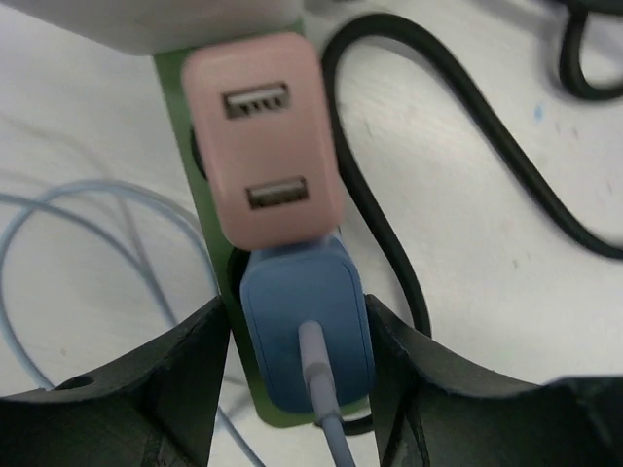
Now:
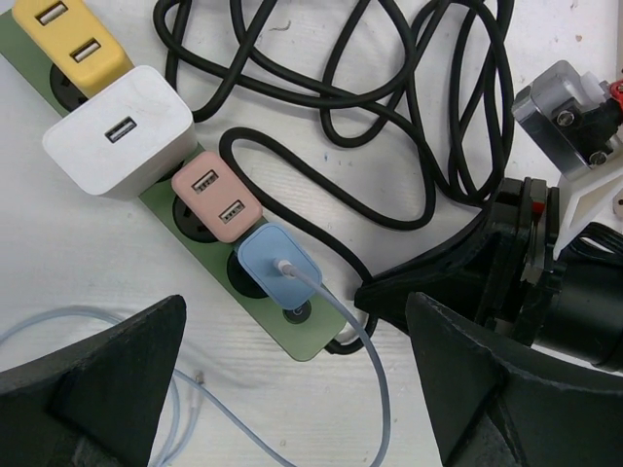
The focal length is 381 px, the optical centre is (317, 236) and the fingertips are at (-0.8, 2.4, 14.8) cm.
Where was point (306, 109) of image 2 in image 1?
[536, 14]
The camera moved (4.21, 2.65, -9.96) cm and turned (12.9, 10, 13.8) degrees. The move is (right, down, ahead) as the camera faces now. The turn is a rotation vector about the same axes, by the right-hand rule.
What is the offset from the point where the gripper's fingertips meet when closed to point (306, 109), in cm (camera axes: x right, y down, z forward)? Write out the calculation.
Same point in image 1: (536, 14)
Lens distortion: small
Corrected for the turn = (536, 14) rotated by (-12.9, -10, -13.8) degrees = (399, 97)
Disparity in x = 399 - 306 = 93 px
Pixels from centre = 399 - 317 = 82 px
Depth = (focal length * move right - pixels from centre * move ahead) / disparity = (381 * 4.21 - 82 * (-9.96)) / 93 = (1604.01 - (-816.72)) / 93 = 2420.73 / 93 = 26.0 cm
Right of the camera = (x - centre x) * depth / focal length = (306 - 317) * 26.0 / 381 = -0.8 cm
Down from the camera = (y - centre y) * depth / focal length = (109 - 236) * 26.0 / 381 = -8.7 cm
From the fingertips = (right, down, depth) - fingertips = (-0.8, -8.7, 26.0) - (-0.8, 2.4, 14.8) = (0.0, -11.1, 11.2) cm
Would the fingertips close on that exact spot? no
